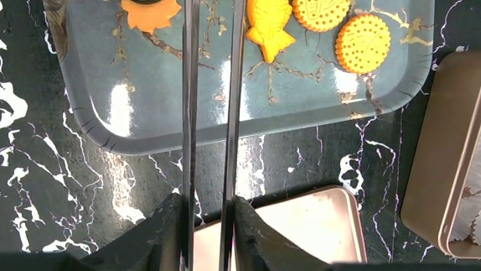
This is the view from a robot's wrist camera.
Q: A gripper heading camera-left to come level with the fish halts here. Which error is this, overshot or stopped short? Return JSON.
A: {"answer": "overshot"}
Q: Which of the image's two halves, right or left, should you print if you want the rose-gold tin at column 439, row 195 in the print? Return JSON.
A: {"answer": "right"}
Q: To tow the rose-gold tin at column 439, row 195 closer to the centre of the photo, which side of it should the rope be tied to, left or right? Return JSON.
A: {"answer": "left"}
